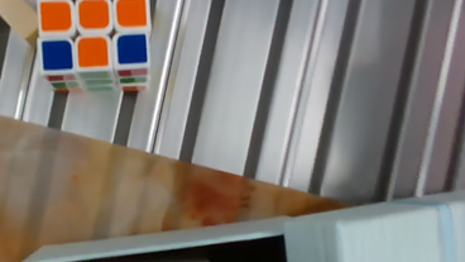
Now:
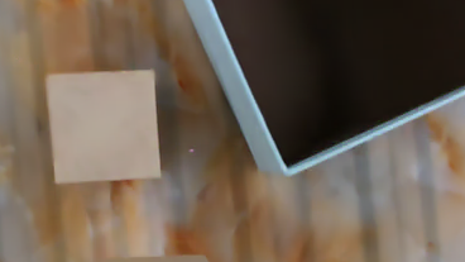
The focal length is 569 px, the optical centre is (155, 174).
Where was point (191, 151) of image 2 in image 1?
out of view
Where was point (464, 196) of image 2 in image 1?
out of view
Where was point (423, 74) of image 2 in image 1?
out of view
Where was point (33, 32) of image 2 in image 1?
out of view
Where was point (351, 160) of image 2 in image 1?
out of view
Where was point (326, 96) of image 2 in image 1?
out of view
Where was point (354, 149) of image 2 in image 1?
out of view
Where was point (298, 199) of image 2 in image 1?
out of view
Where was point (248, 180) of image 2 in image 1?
out of view
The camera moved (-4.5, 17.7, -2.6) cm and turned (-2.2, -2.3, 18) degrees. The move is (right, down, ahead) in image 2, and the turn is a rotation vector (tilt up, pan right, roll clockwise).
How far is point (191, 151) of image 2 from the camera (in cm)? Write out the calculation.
Same point in image 1: out of view, so can't triangulate
Depth ≈ 36.5 cm
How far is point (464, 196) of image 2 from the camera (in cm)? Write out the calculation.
Same point in image 1: out of view, so can't triangulate
Depth ≈ 36.6 cm
